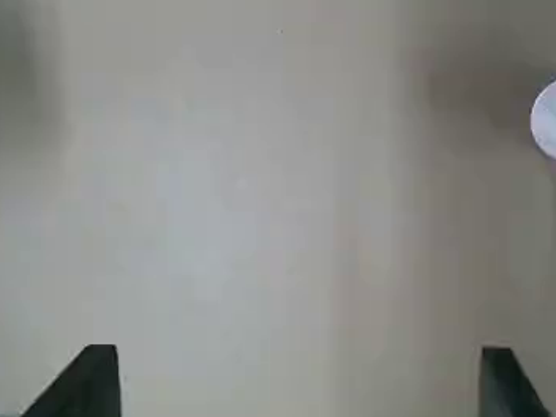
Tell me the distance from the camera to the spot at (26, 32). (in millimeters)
~599 millimetres
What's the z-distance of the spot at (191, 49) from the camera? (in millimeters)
~588 millimetres
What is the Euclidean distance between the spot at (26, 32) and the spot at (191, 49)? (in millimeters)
~160 millimetres
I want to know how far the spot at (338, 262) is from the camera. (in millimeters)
~626 millimetres
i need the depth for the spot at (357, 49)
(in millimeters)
~574 millimetres
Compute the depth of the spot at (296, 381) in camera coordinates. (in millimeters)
~659 millimetres
